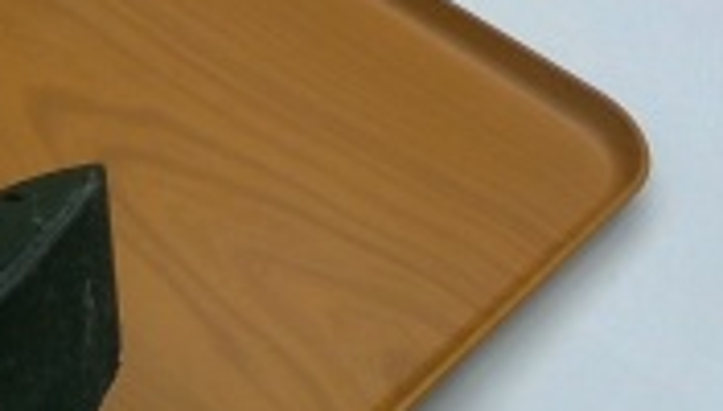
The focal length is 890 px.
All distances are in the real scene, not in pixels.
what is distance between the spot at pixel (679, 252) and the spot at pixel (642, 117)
6.7 cm
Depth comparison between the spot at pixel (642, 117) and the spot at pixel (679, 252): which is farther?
the spot at pixel (642, 117)
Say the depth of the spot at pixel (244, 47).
31.3 cm
